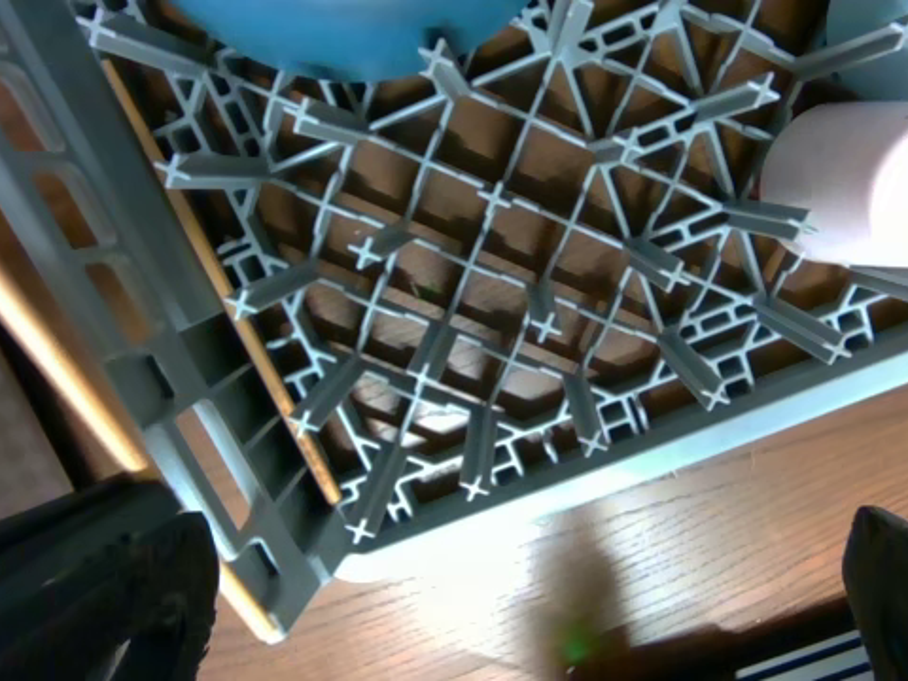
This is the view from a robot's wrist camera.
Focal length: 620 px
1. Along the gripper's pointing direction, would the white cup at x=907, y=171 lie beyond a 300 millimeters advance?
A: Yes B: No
B
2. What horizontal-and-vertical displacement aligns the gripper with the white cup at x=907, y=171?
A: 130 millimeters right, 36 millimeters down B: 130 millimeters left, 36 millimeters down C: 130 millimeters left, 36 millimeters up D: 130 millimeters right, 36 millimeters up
D
